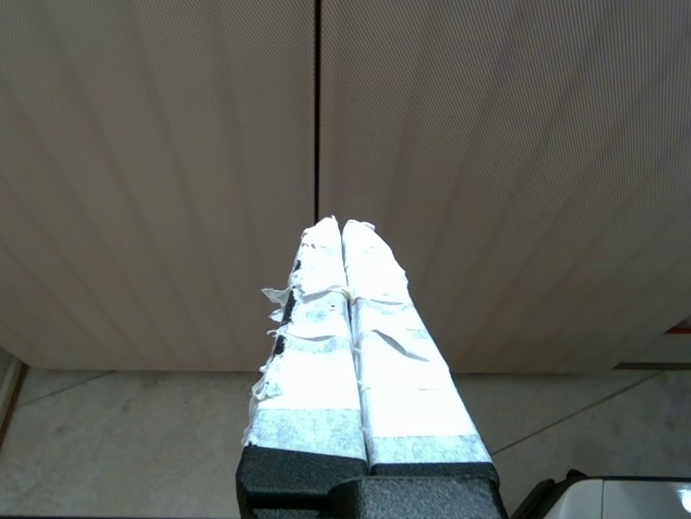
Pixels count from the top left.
**What distance is pixel x=258, y=174 from the camera at in cm? Tell me briefly.**
34.1 centimeters or so.

**Work out whether pixel x=56, y=362 or pixel x=368, y=145 is the more distant one. Tell me briefly.**
Farther: pixel x=56, y=362

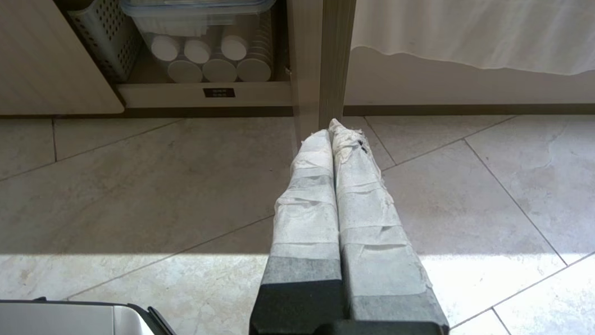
**What distance is pixel x=503, y=209 from the camera at in cm? Tell me briefly.**
77.1 centimeters or so.

**Work out whether pixel x=540, y=293 or pixel x=203, y=172 is the more distant one. Tell me briefly.**
Farther: pixel x=203, y=172

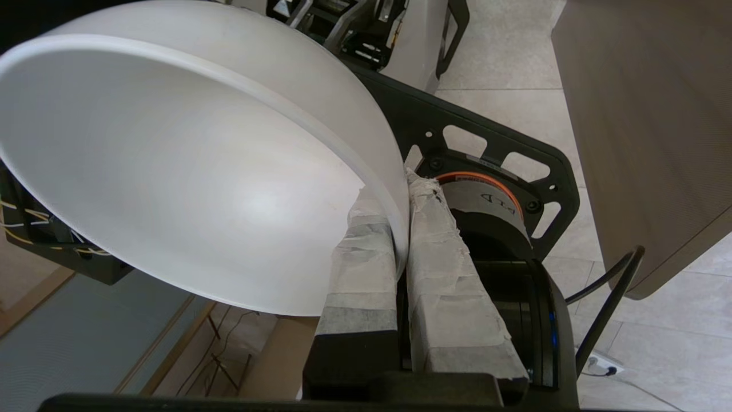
**What distance is pixel x=20, y=376 from the camera at in cm? Tell me briefly.**
140.2 centimeters or so.

**Work out whether the tiled floor at x=502, y=57 or pixel x=673, y=366 is the more distant one. Tell me briefly.**
Farther: pixel x=673, y=366

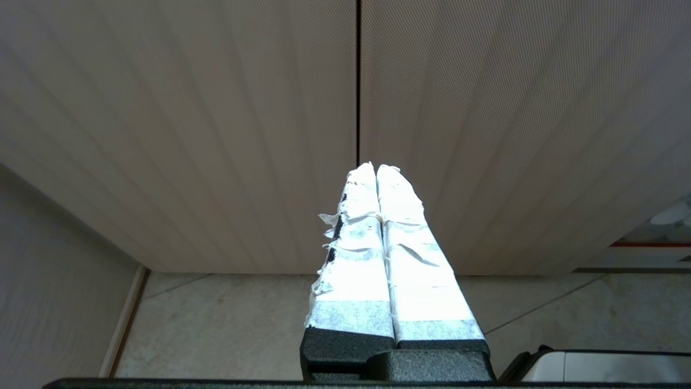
**What distance is the closed ribbed doors at x=216, y=108 from the camera at in cm? Tell me briefly.**
32.0 centimeters or so.

**Work out whether pixel x=296, y=243 or pixel x=524, y=178 is the more distant one. Tell me briefly.**
Farther: pixel x=296, y=243

